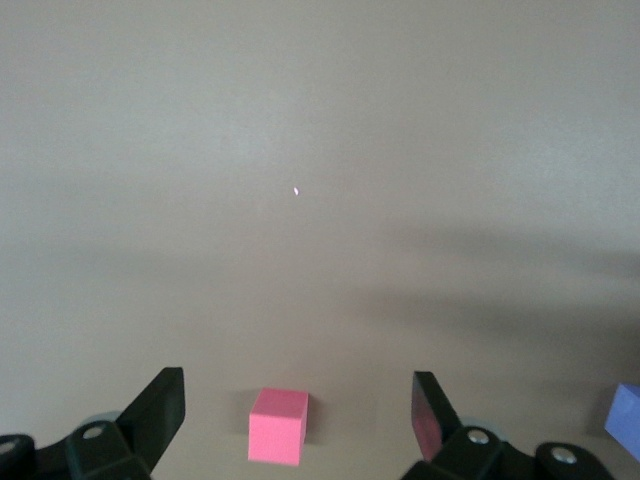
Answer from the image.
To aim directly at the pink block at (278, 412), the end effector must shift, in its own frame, down.
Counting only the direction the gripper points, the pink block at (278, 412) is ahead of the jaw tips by 27 centimeters.
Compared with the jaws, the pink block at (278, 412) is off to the left.
